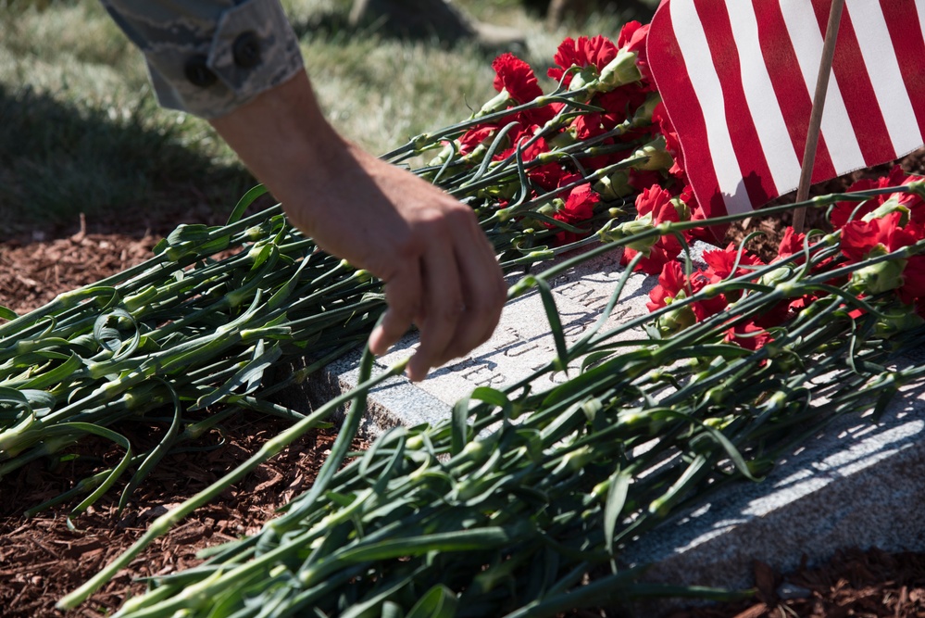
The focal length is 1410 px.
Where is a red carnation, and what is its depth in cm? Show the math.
Pixel: (581, 56)
Edge pixels: (546, 72), (614, 44)
Size in the image = sqrt((614 - 546)^2 + (72 - 44)^2) = 74 px
Actual size ≈ 6.0 cm
Depth = focal length * actual size / size in the image = 1410 * 6.0 / 74 = 114.3 cm
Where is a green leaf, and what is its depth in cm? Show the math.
Pixel: (615, 505)
Edge pixels: (607, 551), (621, 471)
Size in the image = sqrt((621 - 607)^2 + (551 - 471)^2) = 81 px
Actual size ≈ 4.3 cm
Depth = focal length * actual size / size in the image = 1410 * 4.3 / 81 = 74.9 cm
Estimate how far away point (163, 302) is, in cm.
103.5
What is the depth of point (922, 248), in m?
0.83
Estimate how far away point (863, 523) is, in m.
0.82
